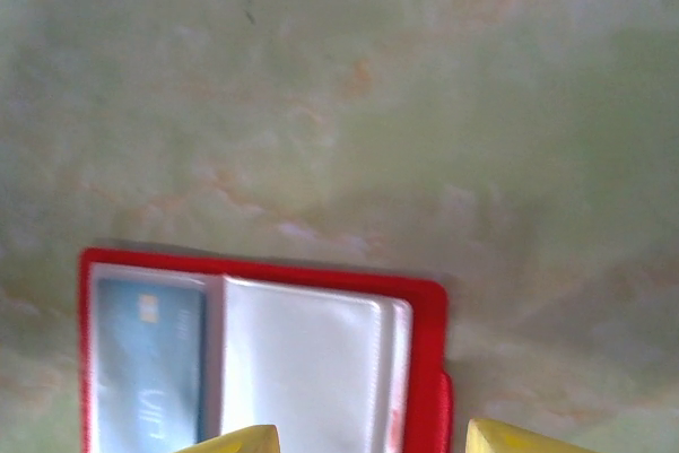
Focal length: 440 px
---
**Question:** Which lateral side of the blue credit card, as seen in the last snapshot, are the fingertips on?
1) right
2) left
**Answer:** 1

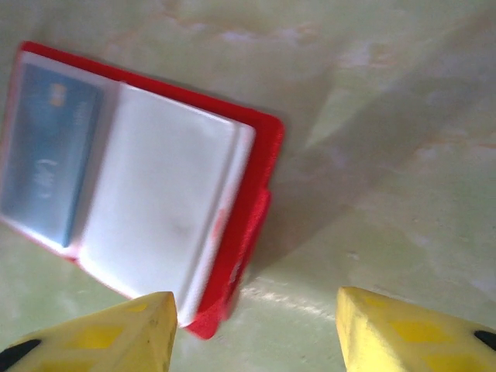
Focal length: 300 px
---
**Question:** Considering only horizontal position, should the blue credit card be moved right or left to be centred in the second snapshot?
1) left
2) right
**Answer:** 2

